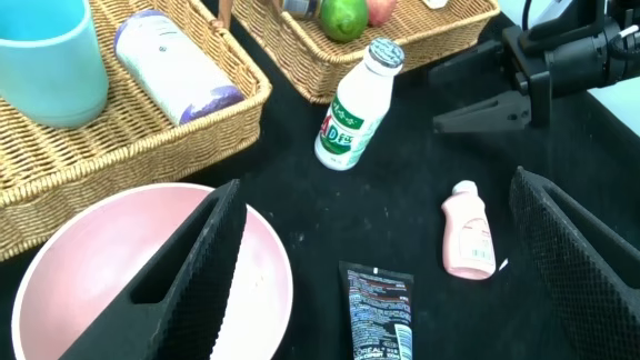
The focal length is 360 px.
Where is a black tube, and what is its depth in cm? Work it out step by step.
Position in the image: (377, 322)
Endpoints: (350, 328), (411, 328)
Span in pixels = 411 - 350 = 61 px
Real span ≈ 5.2 cm
Depth = focal length * real span / span in pixels = 360 * 5.2 / 61 = 30.7 cm
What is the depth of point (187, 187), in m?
0.248
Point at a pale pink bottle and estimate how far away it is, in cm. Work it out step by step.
Position in the image: (467, 232)
Endpoints: (445, 230), (489, 229)
Span in pixels = sqrt((489 - 445)^2 + (230 - 229)^2) = 44 px
Real span ≈ 4.9 cm
Depth = focal length * real span / span in pixels = 360 * 4.9 / 44 = 40.1 cm
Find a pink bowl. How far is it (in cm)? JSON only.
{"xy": [261, 290], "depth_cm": 27.2}
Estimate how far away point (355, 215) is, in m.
0.368
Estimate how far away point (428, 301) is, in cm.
34.5
